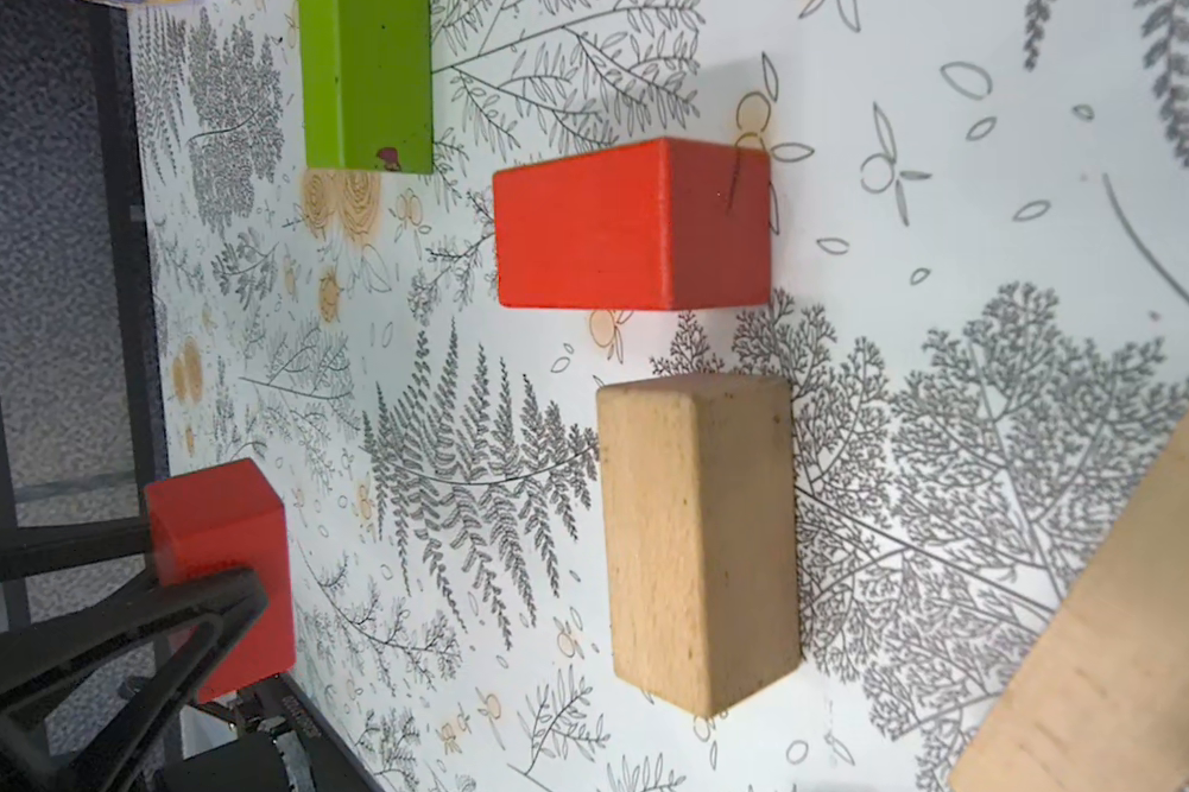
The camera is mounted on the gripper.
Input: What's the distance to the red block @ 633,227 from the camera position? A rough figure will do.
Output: Looks like 15 centimeters.
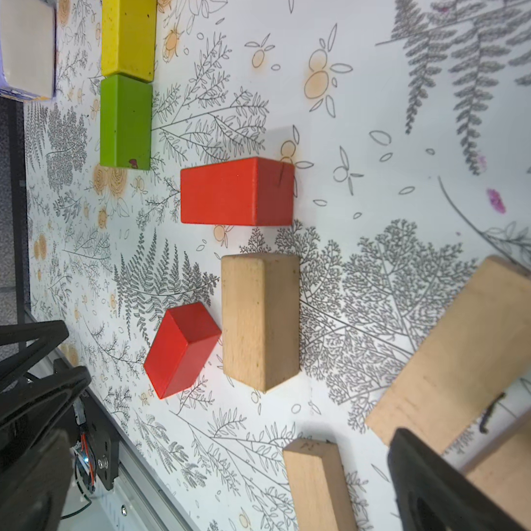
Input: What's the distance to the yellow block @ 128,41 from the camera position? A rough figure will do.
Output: Looks like 24 centimeters.
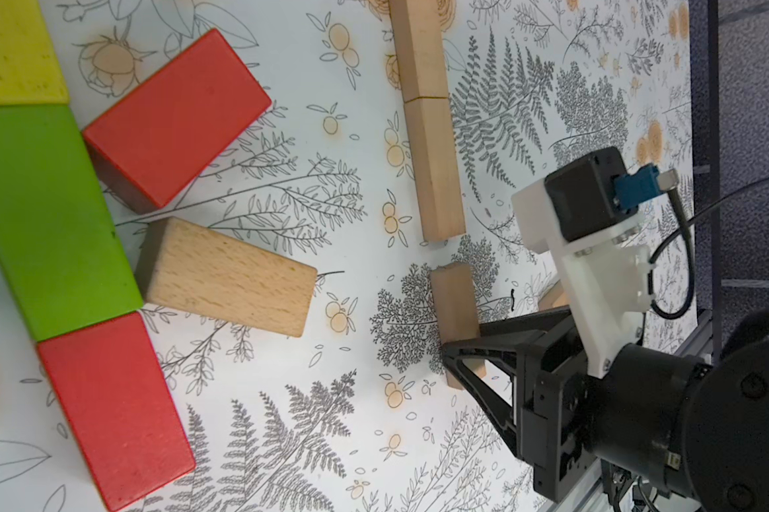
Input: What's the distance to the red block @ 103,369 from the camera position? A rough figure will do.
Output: Looks like 14 centimeters.
